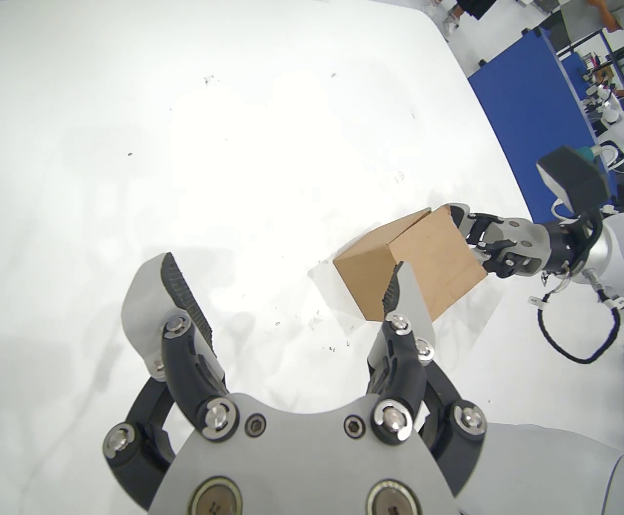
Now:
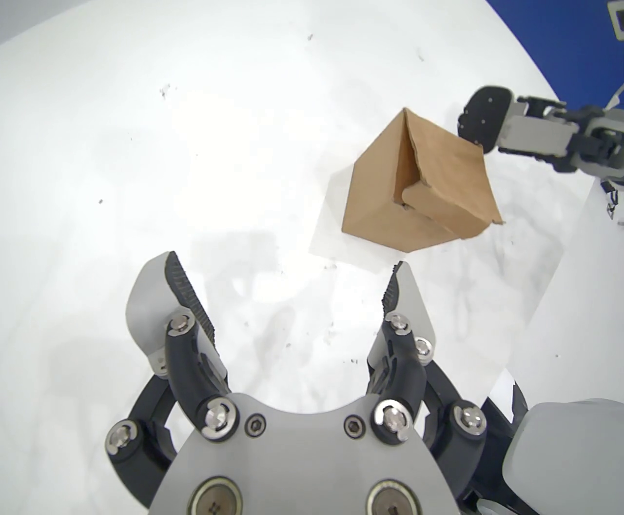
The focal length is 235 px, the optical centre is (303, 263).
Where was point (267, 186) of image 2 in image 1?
[281, 181]
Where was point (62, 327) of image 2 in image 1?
[61, 261]
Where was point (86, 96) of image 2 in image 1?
[136, 61]
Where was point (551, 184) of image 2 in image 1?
hidden
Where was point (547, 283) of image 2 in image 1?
[490, 315]
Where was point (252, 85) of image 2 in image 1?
[282, 98]
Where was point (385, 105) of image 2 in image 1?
[382, 144]
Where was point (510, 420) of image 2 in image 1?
hidden
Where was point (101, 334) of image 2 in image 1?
[101, 277]
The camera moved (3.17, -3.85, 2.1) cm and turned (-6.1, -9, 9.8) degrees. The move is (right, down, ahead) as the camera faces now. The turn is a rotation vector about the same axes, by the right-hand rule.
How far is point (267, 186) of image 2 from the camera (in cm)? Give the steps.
Same point in image 1: (281, 181)
Lens distortion: small
Without the rotation = (281, 181) rotated by (6.1, 9, -9.8) degrees = (301, 155)
Shift in x = 301 - 267 = 34 px
Pixels from centre = 301 - 303 = -2 px
Depth = (focal length * move right - pixels from centre * move ahead) / shift = (235 * 3.17 - (-2) * 2.1) / 34 = (744.95 - (-4.2)) / 34 = 749.15 / 34 = 22.0 cm
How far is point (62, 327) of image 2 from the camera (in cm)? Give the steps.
Same point in image 1: (61, 261)
Lens distortion: too large to triangulate
Estimated depth ~ 15.7 cm
